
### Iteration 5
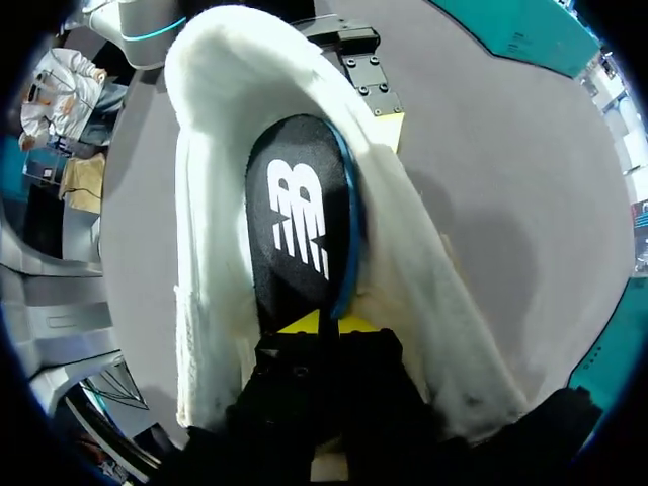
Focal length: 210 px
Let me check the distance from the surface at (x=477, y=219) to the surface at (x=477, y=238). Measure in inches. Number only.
0.5
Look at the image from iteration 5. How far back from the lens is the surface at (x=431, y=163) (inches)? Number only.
5.3
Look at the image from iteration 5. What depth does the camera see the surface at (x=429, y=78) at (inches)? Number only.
5.5

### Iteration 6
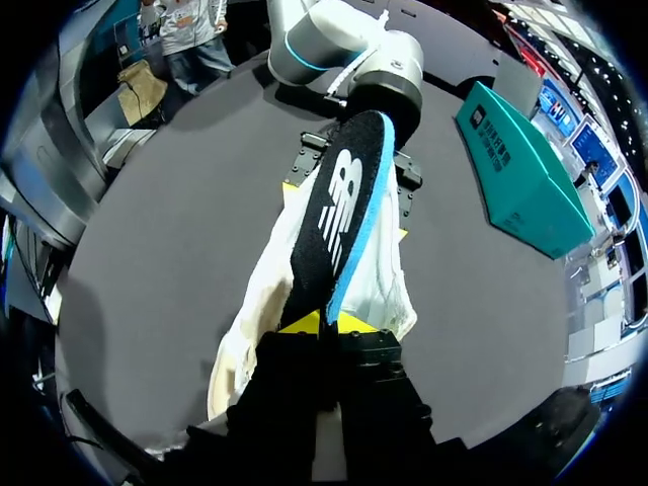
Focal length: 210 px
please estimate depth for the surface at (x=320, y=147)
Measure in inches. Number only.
7.9
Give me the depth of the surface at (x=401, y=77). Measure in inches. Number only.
5.7
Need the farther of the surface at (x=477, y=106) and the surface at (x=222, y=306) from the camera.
surface at (x=477, y=106)
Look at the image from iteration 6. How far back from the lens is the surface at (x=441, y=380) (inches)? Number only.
6.7

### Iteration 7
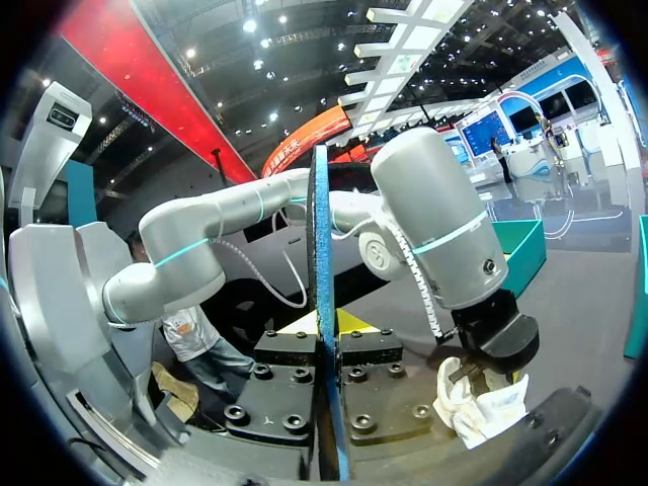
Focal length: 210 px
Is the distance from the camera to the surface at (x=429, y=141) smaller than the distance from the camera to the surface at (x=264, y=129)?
Yes.
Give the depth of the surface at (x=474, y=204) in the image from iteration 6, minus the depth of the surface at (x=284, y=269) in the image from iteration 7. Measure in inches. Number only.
-87.7
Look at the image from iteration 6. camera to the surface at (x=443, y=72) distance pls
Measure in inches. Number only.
62.0
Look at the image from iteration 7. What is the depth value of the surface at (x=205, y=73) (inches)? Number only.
137.4
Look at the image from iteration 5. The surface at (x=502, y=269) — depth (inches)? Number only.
4.7
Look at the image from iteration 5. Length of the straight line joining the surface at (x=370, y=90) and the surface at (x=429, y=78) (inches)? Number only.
4.0
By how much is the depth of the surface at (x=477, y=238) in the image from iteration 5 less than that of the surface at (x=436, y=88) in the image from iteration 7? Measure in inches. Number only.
225.7
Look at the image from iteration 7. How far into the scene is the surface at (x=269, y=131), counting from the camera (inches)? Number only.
239.1
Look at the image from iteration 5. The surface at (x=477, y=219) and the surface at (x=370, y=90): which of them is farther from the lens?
surface at (x=477, y=219)
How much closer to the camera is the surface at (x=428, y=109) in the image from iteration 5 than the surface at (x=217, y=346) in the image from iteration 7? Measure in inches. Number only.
43.5
